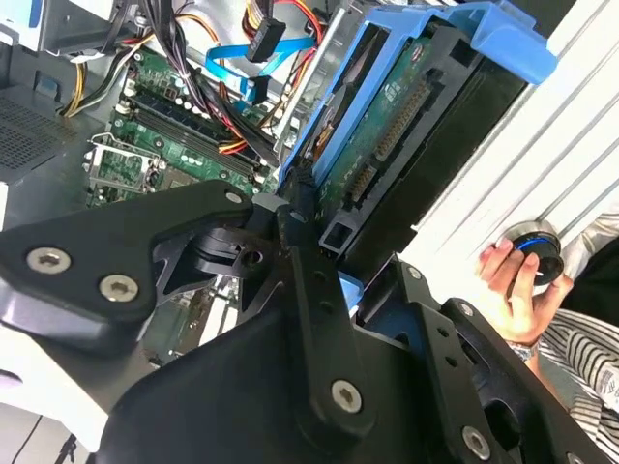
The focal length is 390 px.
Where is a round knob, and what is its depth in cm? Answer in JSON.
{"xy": [536, 237], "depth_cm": 44.6}
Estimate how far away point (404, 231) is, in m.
0.127
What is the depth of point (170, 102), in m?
0.375
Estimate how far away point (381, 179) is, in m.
0.120
